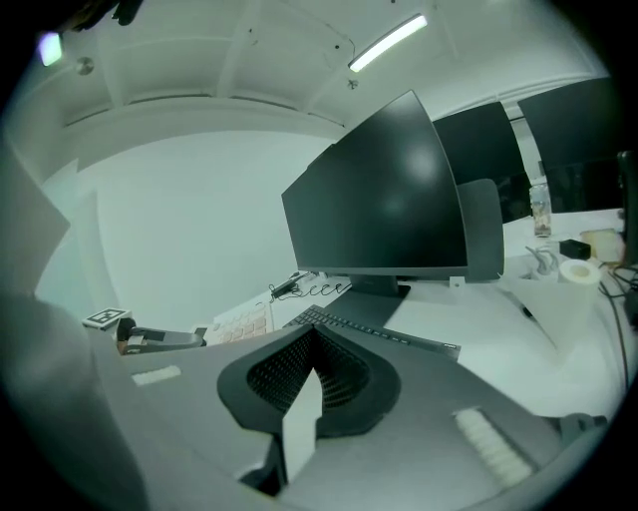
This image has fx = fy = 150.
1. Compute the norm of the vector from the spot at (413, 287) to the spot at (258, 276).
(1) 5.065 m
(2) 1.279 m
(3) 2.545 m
(2) 1.279 m
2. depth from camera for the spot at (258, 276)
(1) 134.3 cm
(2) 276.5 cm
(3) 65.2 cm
(1) 134.3 cm
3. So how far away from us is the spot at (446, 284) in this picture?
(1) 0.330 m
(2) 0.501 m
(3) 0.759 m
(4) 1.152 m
(1) 0.330 m
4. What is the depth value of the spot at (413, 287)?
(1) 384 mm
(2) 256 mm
(1) 384 mm
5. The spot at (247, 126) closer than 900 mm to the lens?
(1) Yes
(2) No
(2) No
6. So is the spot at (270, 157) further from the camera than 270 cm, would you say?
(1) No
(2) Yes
(1) No
